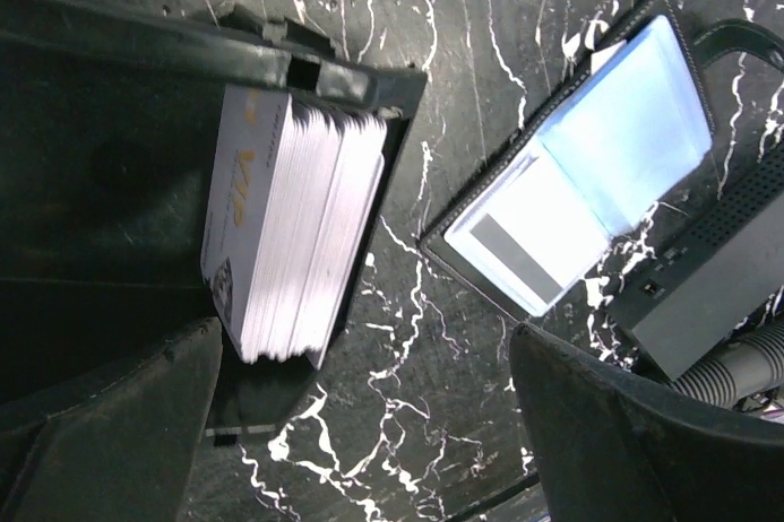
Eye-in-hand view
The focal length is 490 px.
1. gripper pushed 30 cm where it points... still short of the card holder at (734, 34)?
No
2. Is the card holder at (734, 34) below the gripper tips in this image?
No
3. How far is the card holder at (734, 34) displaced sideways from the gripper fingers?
17.5 cm to the right
